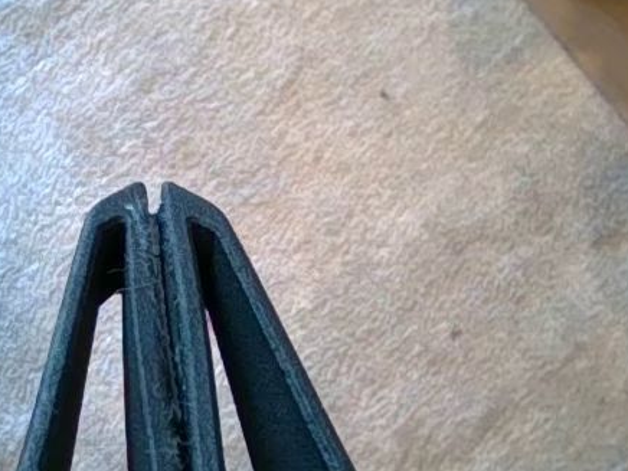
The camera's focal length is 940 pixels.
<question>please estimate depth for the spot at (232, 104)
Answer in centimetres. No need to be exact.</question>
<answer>Approximately 74 cm.</answer>
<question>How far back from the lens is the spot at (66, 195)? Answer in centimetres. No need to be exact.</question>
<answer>The spot at (66, 195) sits about 69 cm away.</answer>
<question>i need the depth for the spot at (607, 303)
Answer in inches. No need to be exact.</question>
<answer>About 31 in.</answer>
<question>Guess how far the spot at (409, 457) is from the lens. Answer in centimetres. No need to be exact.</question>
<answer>I'd say 71 cm.</answer>
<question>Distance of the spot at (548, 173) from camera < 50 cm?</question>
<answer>no</answer>
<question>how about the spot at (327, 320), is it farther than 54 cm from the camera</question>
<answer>yes</answer>
